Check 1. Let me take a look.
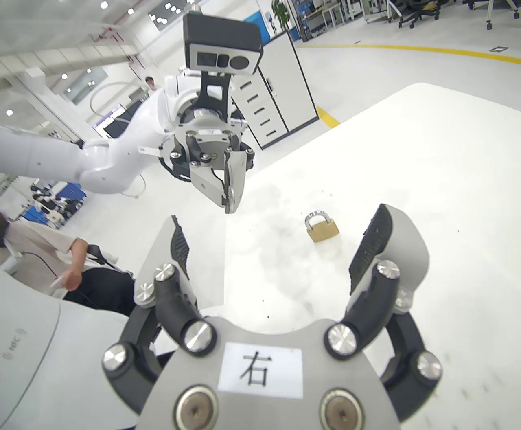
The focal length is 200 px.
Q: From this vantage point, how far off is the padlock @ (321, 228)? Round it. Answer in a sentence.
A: The distance between the camera and the padlock @ (321, 228) comes out to 31 centimeters.
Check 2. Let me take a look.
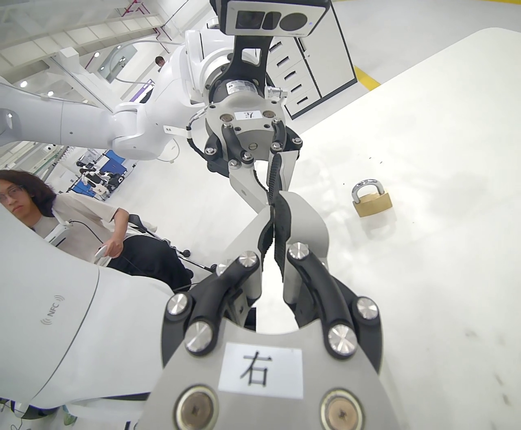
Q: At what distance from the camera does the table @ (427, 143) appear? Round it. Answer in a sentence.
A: The table @ (427, 143) has a depth from the camera of 28 centimeters.
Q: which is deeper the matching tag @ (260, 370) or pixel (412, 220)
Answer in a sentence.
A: Between the matching tag @ (260, 370) and pixel (412, 220), the more distant from the lens is pixel (412, 220).
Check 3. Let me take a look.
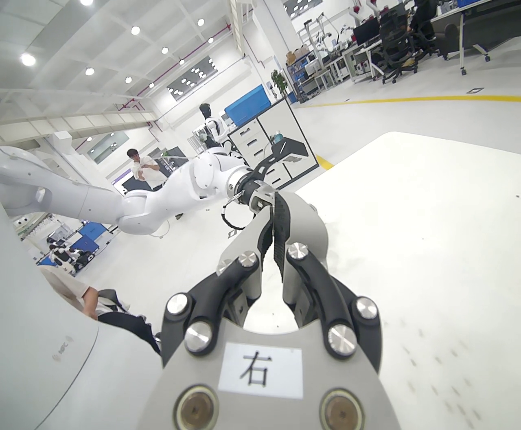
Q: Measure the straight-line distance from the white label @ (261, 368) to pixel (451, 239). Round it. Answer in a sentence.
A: Measured point to point, the white label @ (261, 368) and pixel (451, 239) are 35 centimeters apart.
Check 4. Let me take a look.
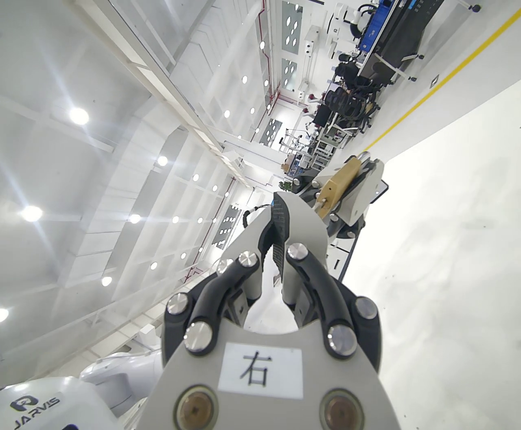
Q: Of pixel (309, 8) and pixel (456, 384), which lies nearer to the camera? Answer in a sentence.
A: In this photo, of pixel (309, 8) and pixel (456, 384), the one closer to the camera is pixel (456, 384).
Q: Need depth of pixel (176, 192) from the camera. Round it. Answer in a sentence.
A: Relative to the camera, pixel (176, 192) sits at a depth of 508 centimeters.
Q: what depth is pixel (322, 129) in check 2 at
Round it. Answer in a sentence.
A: Pixel (322, 129) in check 2 sits 47 centimeters from the camera.
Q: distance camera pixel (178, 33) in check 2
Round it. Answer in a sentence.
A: From the lens, pixel (178, 33) in check 2 is about 508 centimeters away.
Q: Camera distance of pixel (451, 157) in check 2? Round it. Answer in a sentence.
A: Seen from the camera, pixel (451, 157) in check 2 lies at a depth of 25 centimeters.
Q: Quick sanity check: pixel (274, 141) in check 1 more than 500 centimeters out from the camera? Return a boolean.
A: False
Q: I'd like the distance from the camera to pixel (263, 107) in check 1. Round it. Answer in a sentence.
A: The picture puts pixel (263, 107) in check 1 at a depth of 194 centimeters.
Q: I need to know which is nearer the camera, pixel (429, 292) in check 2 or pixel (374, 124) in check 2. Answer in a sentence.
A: Looking at pixel (429, 292) in check 2 and pixel (374, 124) in check 2, what sits nearer the lens is pixel (429, 292) in check 2.
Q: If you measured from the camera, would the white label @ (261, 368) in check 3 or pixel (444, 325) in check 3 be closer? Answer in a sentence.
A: Of the white label @ (261, 368) in check 3 and pixel (444, 325) in check 3, the one in front from the camera's view is the white label @ (261, 368) in check 3.
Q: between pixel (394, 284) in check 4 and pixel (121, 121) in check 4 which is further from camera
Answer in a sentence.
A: Comparing pixel (121, 121) in check 4 and pixel (394, 284) in check 4, the more distant object is pixel (121, 121) in check 4.
